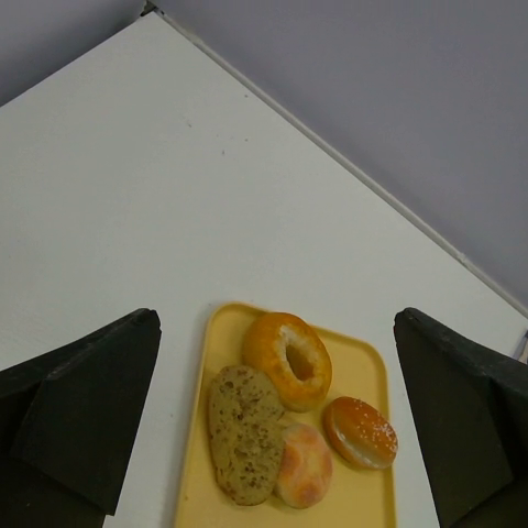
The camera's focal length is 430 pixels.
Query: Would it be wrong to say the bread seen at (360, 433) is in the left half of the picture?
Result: Yes.
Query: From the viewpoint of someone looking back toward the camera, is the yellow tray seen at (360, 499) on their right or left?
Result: Left.
